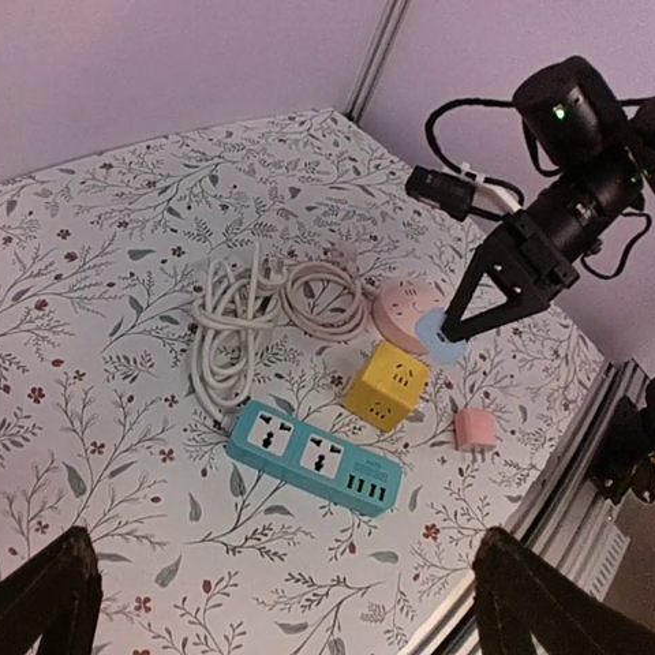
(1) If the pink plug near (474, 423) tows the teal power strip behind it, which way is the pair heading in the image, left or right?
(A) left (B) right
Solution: B
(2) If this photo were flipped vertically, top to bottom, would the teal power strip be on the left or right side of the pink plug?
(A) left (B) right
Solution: A
